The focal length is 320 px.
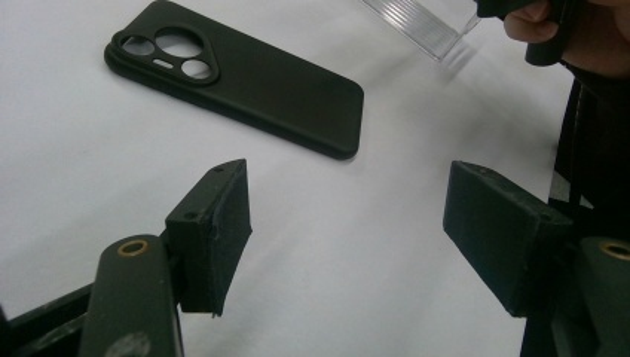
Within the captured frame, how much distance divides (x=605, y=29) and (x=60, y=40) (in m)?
0.356

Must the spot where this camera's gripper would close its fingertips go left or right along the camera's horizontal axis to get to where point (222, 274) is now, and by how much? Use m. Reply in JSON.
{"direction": "left", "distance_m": 0.034}

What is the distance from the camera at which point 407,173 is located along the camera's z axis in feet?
0.762

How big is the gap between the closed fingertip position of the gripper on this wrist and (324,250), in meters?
0.072

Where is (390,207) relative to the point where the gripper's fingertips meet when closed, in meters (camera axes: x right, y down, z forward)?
(0.039, 0.013, 0.096)

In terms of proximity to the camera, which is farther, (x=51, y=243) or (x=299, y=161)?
(x=299, y=161)

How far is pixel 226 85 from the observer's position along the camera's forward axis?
0.201 m

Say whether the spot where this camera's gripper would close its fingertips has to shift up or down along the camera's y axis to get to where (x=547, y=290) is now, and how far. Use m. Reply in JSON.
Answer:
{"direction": "down", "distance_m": 0.021}

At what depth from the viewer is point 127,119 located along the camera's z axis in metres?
0.175

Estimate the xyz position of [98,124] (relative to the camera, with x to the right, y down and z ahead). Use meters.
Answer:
(-0.113, -0.028, 0.168)

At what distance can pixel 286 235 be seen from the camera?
0.566ft

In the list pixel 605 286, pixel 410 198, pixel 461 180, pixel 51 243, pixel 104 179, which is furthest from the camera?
pixel 410 198

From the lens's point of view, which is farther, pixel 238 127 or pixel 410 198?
pixel 410 198

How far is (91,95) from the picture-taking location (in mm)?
174

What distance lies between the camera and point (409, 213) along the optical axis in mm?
212

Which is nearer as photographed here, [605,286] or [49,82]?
[605,286]

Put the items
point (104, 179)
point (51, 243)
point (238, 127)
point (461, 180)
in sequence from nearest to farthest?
point (461, 180), point (51, 243), point (104, 179), point (238, 127)

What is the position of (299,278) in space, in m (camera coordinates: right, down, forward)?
(-0.007, 0.051, 0.162)

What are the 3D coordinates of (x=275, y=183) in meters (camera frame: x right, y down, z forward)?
(-0.022, 0.003, 0.187)

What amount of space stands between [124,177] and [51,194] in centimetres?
2.9

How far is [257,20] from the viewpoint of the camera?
0.874 feet

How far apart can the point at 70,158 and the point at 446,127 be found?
0.269 meters

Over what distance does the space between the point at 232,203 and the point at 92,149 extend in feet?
0.376

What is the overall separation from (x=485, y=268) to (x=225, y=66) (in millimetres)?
188

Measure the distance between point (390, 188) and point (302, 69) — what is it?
0.353ft

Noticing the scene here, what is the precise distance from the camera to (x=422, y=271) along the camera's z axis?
0.629ft

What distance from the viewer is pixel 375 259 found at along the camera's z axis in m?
0.185
